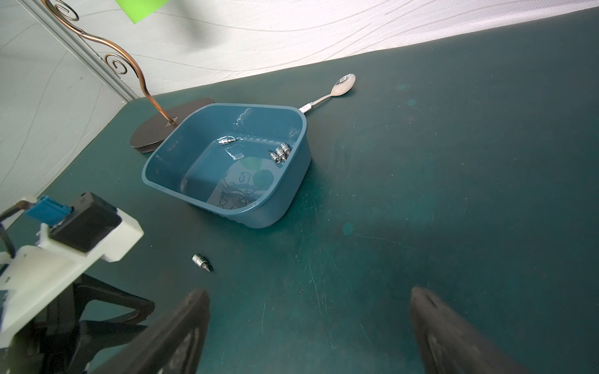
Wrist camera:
The distance separating the blue storage box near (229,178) from the fingertips is 289 millimeters.
The metal spoon lies ahead of the gripper tips, along the gripper axis, by 370 millimeters.
In my own camera frame, to point at the metal spoon I have to go up.
